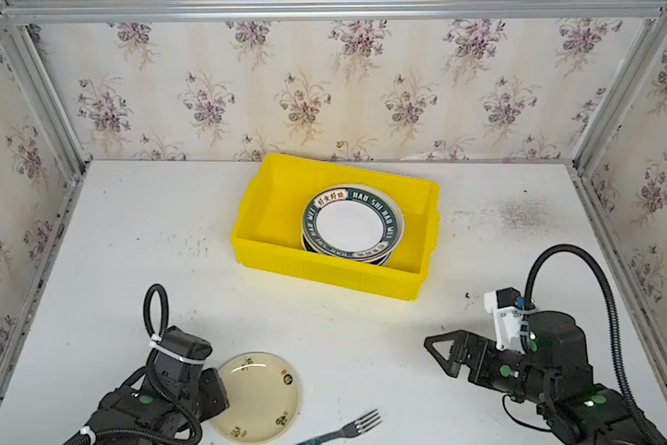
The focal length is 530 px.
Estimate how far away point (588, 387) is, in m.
0.660
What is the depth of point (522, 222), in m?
1.139
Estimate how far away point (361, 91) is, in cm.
116.5
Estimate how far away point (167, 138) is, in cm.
123.4
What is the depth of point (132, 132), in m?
1.222
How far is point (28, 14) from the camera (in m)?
0.962
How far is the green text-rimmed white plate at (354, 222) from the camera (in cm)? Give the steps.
Real size ≈ 19.6 cm
Opposite edges: (304, 212), (404, 232)
Size in the image = √((404 − 304)² + (232 − 212)²) = 102 px
Depth = focal length × real size / size in the image = 530 × 19.6 / 102 = 101.8 cm
